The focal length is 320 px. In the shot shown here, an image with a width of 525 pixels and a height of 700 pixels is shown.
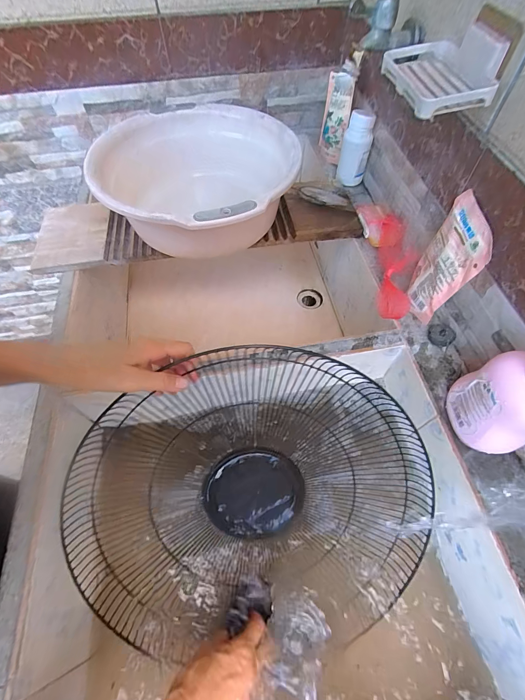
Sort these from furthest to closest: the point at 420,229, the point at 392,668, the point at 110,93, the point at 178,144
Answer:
the point at 110,93 → the point at 178,144 → the point at 420,229 → the point at 392,668

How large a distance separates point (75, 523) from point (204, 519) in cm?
15.7

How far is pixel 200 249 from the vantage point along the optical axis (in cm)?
50.6

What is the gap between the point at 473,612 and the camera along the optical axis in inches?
15.48

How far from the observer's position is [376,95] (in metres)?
0.571

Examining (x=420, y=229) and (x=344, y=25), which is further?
(x=344, y=25)

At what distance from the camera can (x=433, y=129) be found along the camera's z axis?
1.393 ft

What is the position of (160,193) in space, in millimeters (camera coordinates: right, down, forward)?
(-198, -304, 632)

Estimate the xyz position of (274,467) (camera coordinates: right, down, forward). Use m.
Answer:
(0.017, 0.160, 0.443)

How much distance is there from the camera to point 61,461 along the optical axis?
407 millimetres

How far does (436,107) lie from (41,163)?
32.37 inches

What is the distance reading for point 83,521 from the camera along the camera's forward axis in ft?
1.281

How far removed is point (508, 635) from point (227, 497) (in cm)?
33.9

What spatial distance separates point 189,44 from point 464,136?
55.9cm

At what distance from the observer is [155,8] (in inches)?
22.90

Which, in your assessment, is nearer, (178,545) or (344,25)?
(178,545)

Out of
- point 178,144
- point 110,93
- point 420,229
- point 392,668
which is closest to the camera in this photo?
point 392,668

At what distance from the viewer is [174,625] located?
16.46 inches

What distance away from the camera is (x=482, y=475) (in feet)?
1.234

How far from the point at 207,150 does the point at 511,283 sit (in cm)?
55.1

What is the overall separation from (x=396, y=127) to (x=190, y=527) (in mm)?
688

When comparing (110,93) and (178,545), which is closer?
(178,545)

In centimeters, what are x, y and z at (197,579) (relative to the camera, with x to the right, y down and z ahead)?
(-8.7, 31.1, 44.2)
